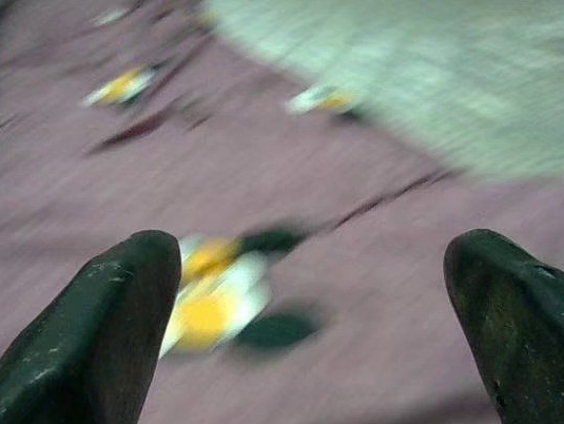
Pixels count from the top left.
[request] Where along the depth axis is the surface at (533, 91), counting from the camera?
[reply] 501 mm
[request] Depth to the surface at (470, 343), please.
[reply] 90 mm
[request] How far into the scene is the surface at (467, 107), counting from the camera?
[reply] 487 mm
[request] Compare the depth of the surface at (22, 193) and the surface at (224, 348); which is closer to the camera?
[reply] The surface at (224, 348)
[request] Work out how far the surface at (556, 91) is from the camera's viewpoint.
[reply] 494 mm
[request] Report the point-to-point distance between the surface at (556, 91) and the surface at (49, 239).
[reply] 547 mm
